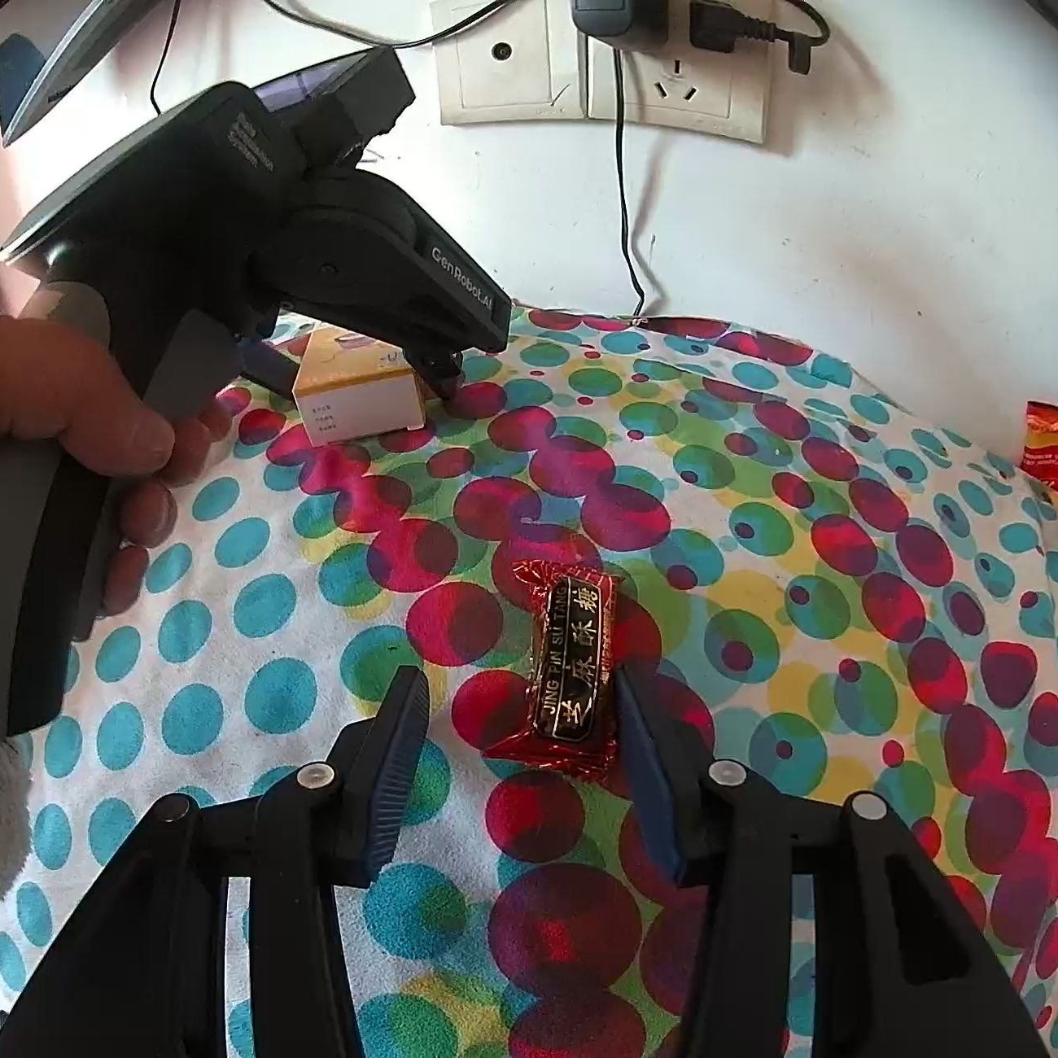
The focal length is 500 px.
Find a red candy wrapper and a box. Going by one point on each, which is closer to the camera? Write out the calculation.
Red candy wrapper: at (565, 671), depth ≈ 10.9 cm
Box: at (358, 395), depth ≈ 18.3 cm
Depths: 10.9 < 18.3
Closer to the camera: red candy wrapper
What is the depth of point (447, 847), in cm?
10.2
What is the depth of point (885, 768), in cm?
10.1
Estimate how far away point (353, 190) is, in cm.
8.4
